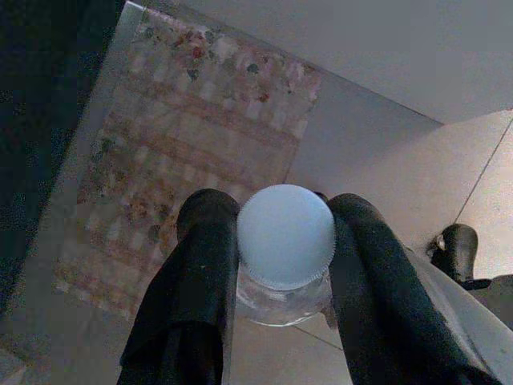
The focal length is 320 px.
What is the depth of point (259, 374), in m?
0.656
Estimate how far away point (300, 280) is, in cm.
8.3
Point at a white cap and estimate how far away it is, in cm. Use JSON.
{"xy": [285, 224], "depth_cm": 8.5}
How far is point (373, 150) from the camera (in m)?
0.611
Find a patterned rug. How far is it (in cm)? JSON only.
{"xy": [211, 108], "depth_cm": 63.4}
